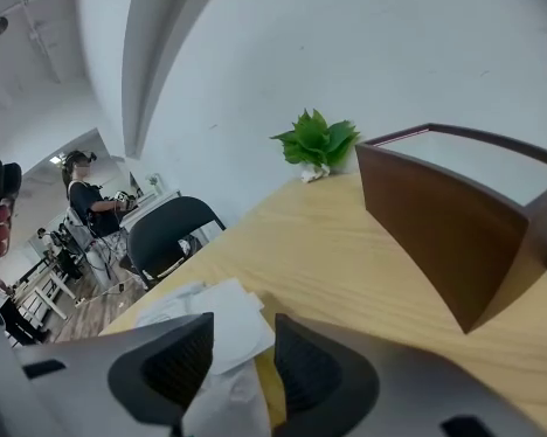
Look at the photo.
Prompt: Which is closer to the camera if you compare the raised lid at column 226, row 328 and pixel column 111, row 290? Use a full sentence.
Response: Weighing the raised lid at column 226, row 328 against pixel column 111, row 290 for camera distance, the nearer is the raised lid at column 226, row 328.

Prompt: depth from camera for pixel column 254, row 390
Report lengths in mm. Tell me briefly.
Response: Pixel column 254, row 390 sits 87 mm from the camera.

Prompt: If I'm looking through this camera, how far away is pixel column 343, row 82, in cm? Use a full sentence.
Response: Relative to the camera, pixel column 343, row 82 sits at a depth of 30.7 cm.

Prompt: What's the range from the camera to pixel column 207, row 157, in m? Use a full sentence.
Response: The distance between the lens and pixel column 207, row 157 is 0.822 m.

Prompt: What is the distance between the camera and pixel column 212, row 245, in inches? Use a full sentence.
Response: Relative to the camera, pixel column 212, row 245 sits at a depth of 13.7 in.

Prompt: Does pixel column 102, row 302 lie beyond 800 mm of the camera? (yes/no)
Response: Yes.

